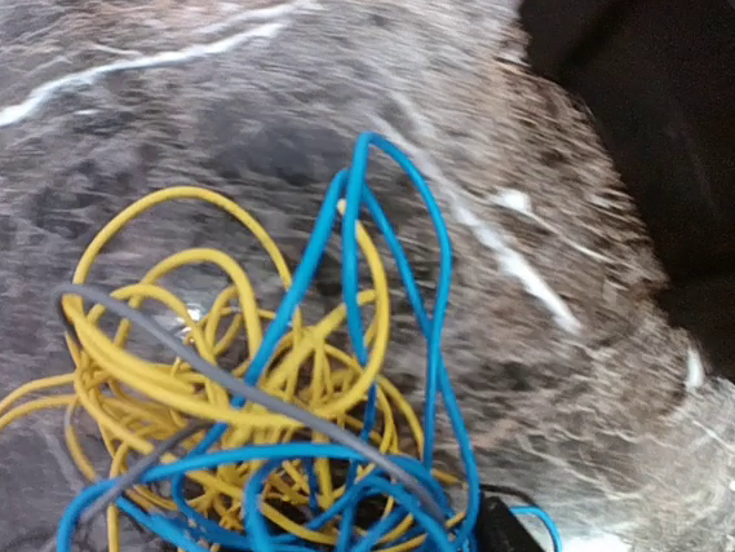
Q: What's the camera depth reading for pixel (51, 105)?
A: 11.8 cm.
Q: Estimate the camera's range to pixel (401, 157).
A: 11.8 cm.
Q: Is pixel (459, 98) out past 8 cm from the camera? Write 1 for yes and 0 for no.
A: 1
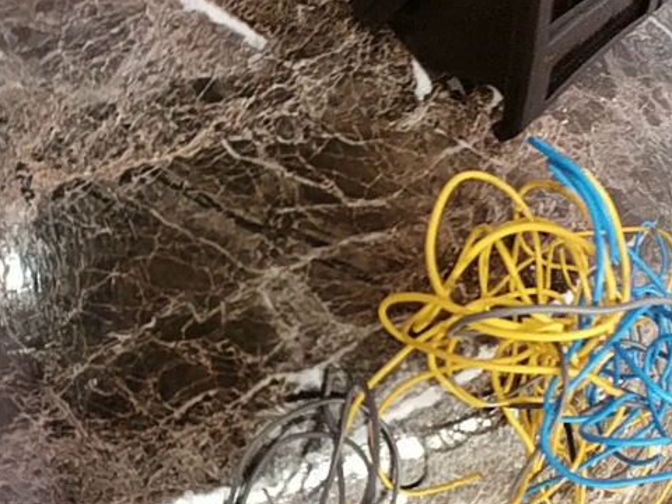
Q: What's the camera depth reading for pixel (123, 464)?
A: 11.9 cm.
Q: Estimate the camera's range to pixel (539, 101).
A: 12.2 cm.
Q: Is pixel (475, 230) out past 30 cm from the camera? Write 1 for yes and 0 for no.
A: 0
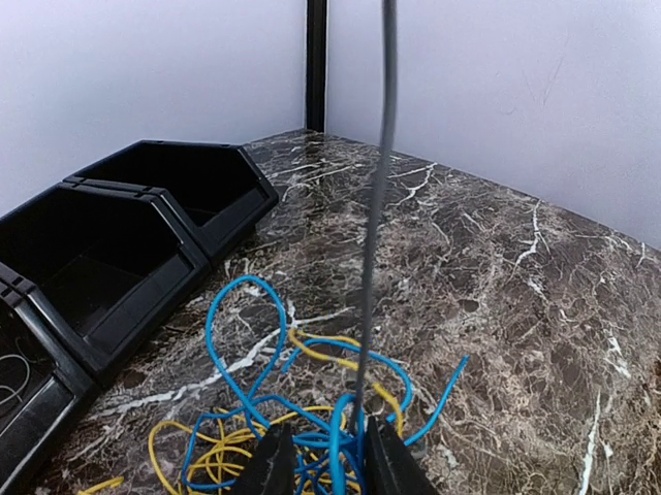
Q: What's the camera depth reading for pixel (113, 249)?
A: 27.3 cm.
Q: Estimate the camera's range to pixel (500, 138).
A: 50.8 cm.
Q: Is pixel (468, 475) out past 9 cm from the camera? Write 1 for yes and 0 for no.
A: 1
